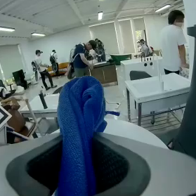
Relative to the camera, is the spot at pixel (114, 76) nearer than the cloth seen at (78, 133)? no
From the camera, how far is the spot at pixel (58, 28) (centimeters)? 408.4 centimeters, roughly.
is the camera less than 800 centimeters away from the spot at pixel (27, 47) yes
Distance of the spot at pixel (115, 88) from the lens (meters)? Roughly 3.086 meters from the viewpoint.
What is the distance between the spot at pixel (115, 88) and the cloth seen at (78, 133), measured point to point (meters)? Estimated: 3.058 meters.
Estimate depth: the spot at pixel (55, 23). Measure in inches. Close to 148.5 inches.
